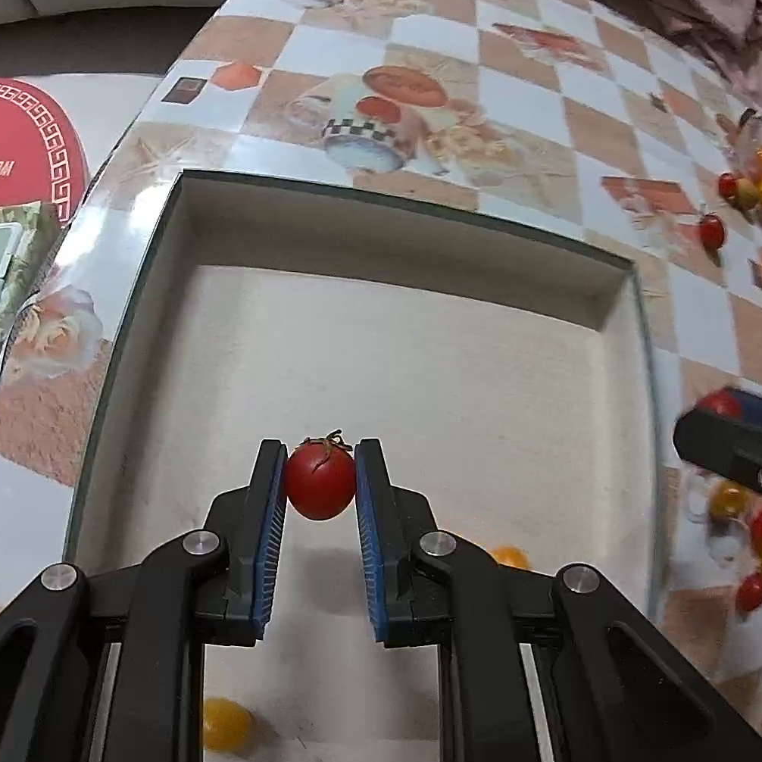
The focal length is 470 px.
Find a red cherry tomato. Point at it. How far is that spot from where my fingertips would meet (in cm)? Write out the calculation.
Where the fingertips would meet: pixel (320, 454), depth ≈ 13.1 cm
Red cherry tomato: pixel (318, 473), depth ≈ 11.3 cm
Ahead = object depth - fingertip depth = 11.3 - 13.1 = -1.8 cm
Right of the fingertips ≈ -0.1 cm
Down from the fingertips ≈ 0.0 cm
Total distance = sqrt(ahead^2 + right^2 + down^2) = sqrt((-1.8)^2 + (-0.1)^2 + 0.0^2) = 1.8 cm
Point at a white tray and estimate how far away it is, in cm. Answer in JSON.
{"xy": [487, 347], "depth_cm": 19.4}
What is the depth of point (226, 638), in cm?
6.7
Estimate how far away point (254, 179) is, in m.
0.181
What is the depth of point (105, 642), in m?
0.065
